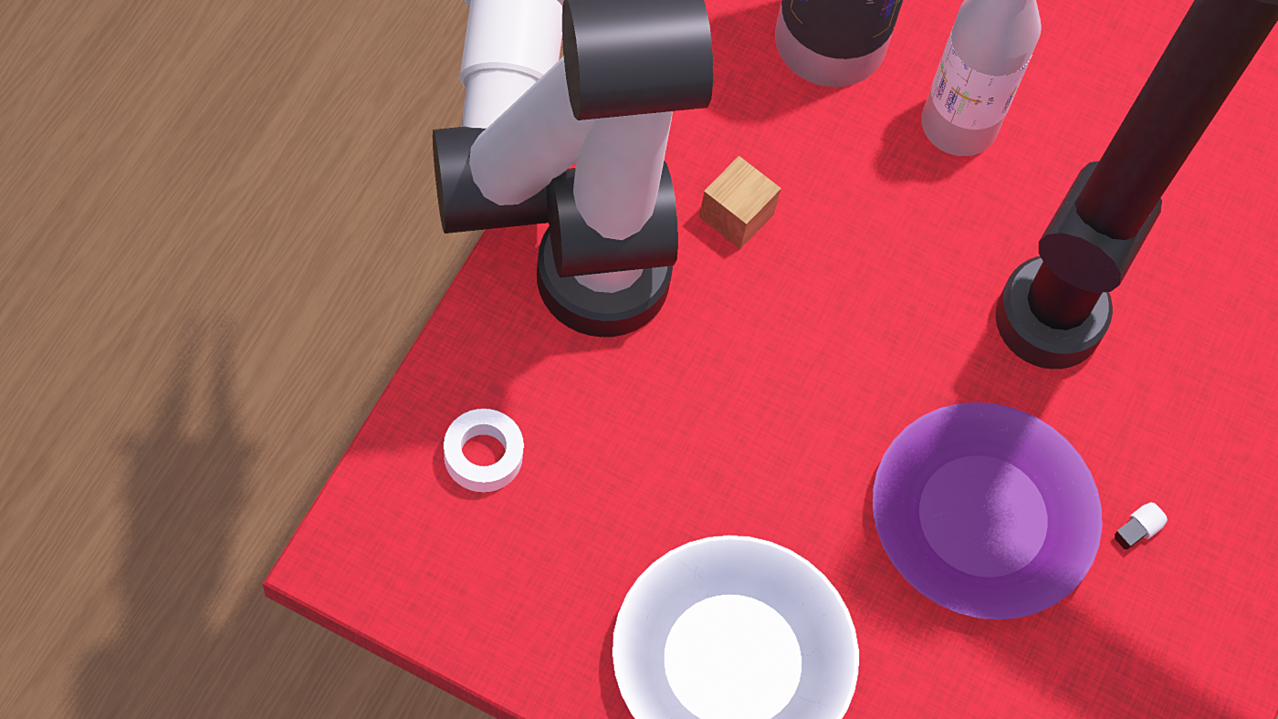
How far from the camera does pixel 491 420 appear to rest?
161.8cm

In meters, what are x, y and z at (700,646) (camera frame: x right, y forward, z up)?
(0.042, 1.576, -0.195)

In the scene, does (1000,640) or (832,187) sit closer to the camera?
(1000,640)

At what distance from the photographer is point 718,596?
159.2 centimetres

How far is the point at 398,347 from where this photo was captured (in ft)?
7.96

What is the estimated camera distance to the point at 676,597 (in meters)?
1.58

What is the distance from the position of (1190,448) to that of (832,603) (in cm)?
30.0

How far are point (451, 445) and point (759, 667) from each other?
0.858ft

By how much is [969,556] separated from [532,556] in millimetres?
305

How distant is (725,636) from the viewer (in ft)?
5.18

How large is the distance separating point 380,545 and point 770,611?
272mm

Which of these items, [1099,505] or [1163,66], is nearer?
[1163,66]

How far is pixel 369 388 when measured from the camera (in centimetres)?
240.6

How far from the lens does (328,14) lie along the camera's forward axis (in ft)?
8.51

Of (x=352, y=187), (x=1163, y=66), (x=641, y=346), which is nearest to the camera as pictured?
(x=1163, y=66)

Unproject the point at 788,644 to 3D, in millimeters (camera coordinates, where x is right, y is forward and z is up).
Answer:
(102, 1581, -195)

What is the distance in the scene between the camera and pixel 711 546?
1.59 m
